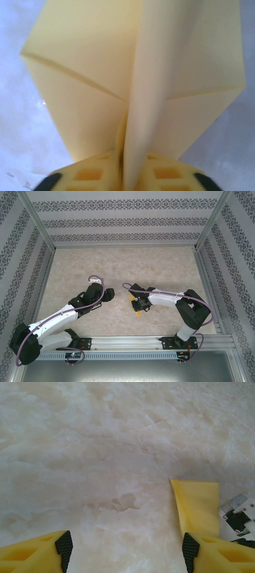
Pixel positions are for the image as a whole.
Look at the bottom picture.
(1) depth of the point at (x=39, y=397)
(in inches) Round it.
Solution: It's 10 inches away.
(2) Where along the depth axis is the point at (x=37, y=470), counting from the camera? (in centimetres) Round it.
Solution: 22 centimetres.
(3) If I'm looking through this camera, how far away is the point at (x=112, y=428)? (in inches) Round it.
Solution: Around 11 inches.
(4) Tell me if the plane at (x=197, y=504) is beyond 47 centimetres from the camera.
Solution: no
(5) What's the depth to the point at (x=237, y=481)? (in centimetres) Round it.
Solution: I'd estimate 37 centimetres.
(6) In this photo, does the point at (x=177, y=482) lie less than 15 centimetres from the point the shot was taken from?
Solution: no
